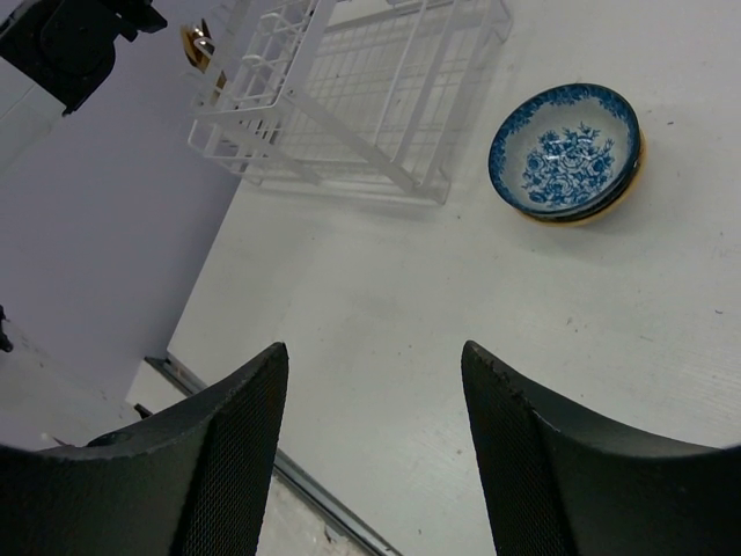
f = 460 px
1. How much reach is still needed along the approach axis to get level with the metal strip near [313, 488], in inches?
3
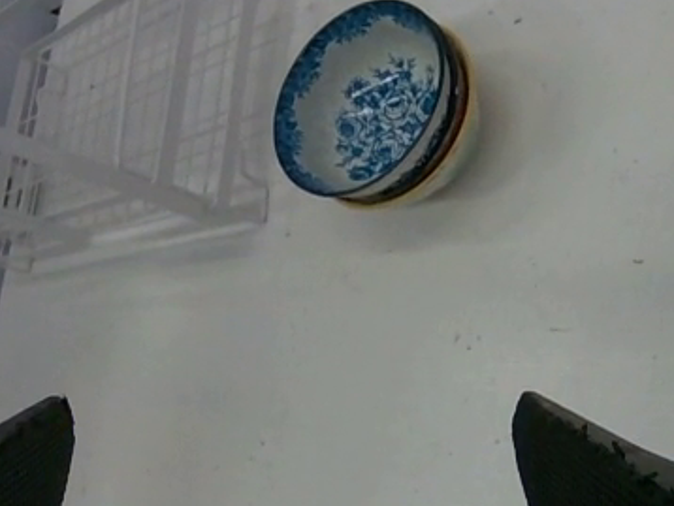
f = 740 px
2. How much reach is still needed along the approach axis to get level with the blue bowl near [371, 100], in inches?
12
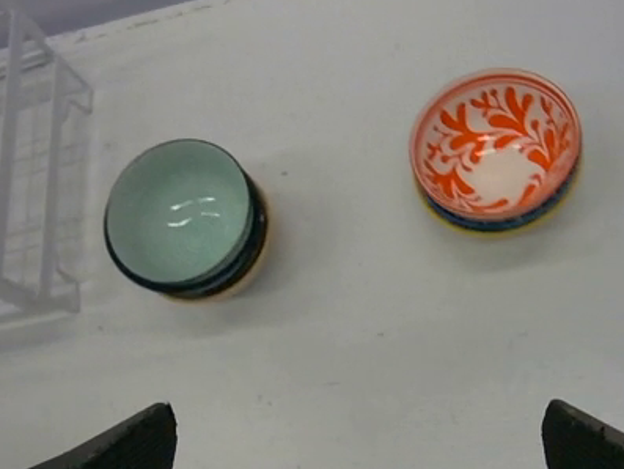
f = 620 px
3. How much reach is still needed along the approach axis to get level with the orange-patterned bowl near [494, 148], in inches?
13
